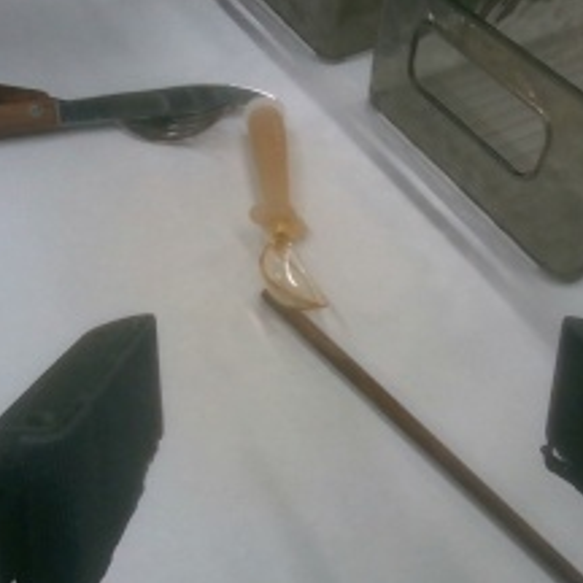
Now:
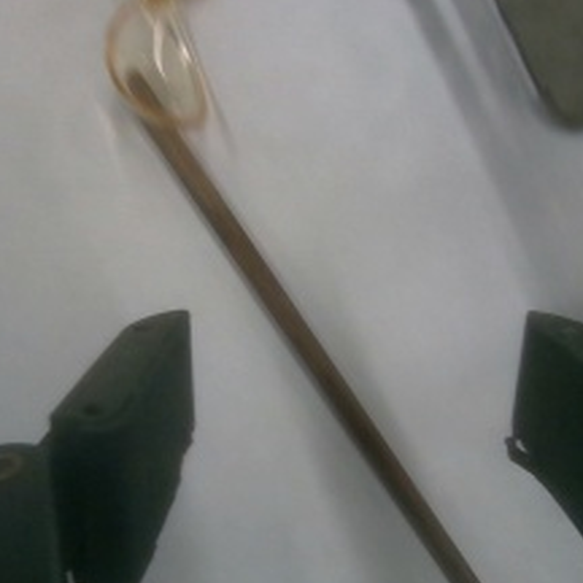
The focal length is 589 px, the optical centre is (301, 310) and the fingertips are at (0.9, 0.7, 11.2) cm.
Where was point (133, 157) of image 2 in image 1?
[277, 338]
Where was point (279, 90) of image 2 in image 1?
[366, 285]
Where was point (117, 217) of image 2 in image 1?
[272, 375]
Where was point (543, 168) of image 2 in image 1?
[558, 309]
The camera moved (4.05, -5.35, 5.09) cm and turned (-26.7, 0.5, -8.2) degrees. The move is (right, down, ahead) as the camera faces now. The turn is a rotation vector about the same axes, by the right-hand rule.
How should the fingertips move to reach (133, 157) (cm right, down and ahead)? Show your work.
In image 1: (277, 338)
Lens distortion: small
With the camera's turn undone = (277, 338) rotated by (26.7, -0.5, 8.2) degrees = (286, 44)
Parallax in x = 286 - 133 = 153 px
Pixels from centre = 286 - 301 = -15 px
Depth = (focal length × move right - pixels from centre × move ahead) / parallax = (589 × 4.05 - (-15) × 5.09) / 153 = (2385.45 - (-76.35)) / 153 = 2461.8 / 153 = 16.1 cm
Right of the camera = (x - centre x) × depth / focal length = (133 - 301) × 16.1 / 589 = -4.6 cm
Down from the camera = (y - centre y) × depth / focal length = (157 - 310) × 16.1 / 589 = -4.2 cm
Offset = (right, down, depth) - fingertips = (-4.6, -4.2, 16.1) - (0.9, 0.7, 11.2) = (-5.5, -4.9, 4.9) cm
Between the fingers? no
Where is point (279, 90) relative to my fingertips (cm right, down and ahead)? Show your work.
In image 1: (366, 285)
Lens distortion: small
With the camera's turn undone = (366, 285) rotated by (26.7, -0.5, 8.2) degrees = (394, -6)
Parallax in x = 394 - 279 = 115 px
Pixels from centre = 394 - 301 = 93 px
Depth = (focal length × move right - pixels from centre × move ahead) / parallax = (589 × 4.05 - 93 × 5.09) / 115 = (2385.45 - 473.37) / 115 = 1912.08 / 115 = 16.6 cm
Right of the camera = (x - centre x) × depth / focal length = (279 - 301) × 16.6 / 589 = -0.6 cm
Down from the camera = (y - centre y) × depth / focal length = (90 - 310) × 16.6 / 589 = -6.2 cm
Offset = (right, down, depth) - fingertips = (-0.6, -6.2, 16.6) - (0.9, 0.7, 11.2) = (-1.5, -6.9, 5.4) cm
Between the fingers? no
